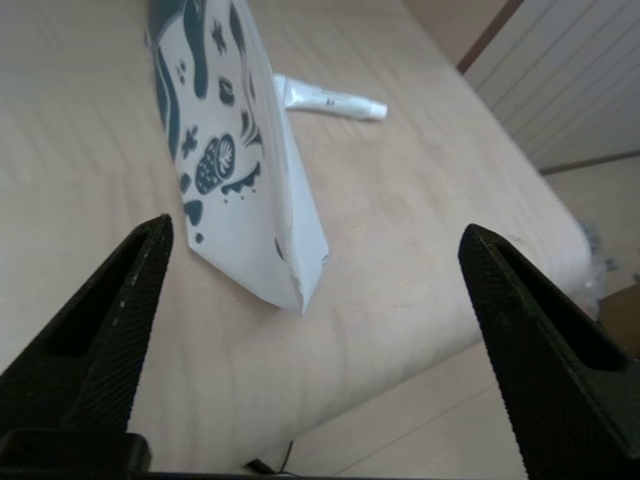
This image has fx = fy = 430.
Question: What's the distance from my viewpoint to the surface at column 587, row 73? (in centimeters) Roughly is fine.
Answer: 120 cm.

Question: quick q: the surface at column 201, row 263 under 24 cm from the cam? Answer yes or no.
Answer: Yes.

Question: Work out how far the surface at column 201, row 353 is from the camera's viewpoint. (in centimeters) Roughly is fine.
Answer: 16 cm.

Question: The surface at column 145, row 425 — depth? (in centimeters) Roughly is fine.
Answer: 14 cm.

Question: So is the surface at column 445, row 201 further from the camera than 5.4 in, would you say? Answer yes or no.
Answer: Yes.

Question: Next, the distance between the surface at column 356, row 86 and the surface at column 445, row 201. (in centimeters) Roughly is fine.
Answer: 10 cm.

